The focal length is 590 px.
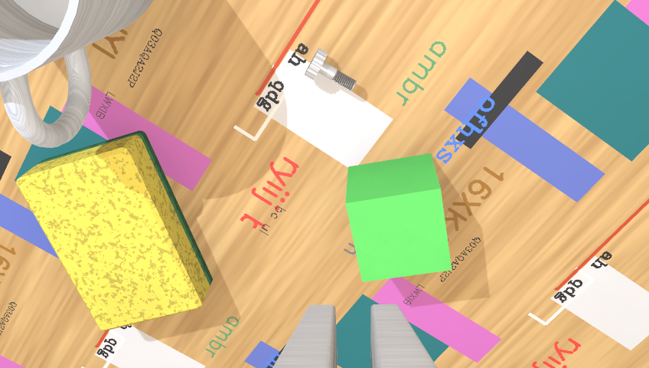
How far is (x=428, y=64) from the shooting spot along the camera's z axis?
0.927 feet

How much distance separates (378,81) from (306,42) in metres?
0.040

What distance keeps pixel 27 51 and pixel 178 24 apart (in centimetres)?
7.0

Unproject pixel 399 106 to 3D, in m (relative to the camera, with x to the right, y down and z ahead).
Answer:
(0.037, -0.038, 0.292)

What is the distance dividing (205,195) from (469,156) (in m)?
0.141

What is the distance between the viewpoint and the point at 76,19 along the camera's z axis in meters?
0.198

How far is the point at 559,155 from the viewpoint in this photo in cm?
29.7

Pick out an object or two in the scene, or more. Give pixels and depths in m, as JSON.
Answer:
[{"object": "block", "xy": [397, 218], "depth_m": 0.269}, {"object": "bolt", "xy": [327, 70], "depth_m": 0.277}, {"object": "sponge", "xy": [119, 231], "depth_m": 0.300}]

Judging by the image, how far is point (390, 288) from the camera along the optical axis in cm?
33.6

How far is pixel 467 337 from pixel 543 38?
0.573ft

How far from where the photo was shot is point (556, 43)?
0.901ft

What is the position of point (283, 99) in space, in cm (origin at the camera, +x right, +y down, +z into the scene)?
(-2.0, -4.2, 29.4)

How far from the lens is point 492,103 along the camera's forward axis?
28.8cm

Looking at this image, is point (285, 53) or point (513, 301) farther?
point (513, 301)

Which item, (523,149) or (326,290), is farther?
(326,290)

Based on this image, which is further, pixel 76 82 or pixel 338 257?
pixel 338 257

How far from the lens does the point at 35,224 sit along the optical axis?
33.3 centimetres

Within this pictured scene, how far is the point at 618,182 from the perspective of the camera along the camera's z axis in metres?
0.301
